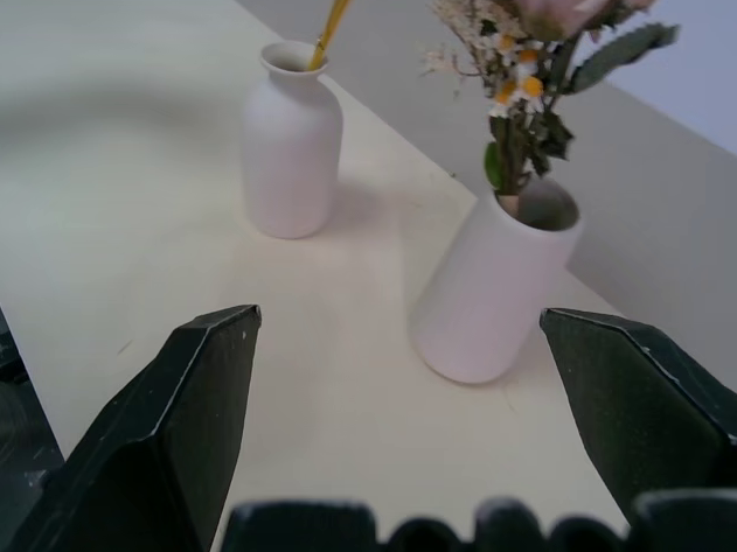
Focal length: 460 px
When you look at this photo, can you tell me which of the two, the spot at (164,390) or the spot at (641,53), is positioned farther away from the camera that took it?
the spot at (641,53)
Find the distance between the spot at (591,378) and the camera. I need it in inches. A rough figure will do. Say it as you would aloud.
three inches
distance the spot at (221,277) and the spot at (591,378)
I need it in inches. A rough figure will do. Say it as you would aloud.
twelve inches
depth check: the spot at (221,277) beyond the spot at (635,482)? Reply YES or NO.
YES
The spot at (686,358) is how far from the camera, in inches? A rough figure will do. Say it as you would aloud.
three inches
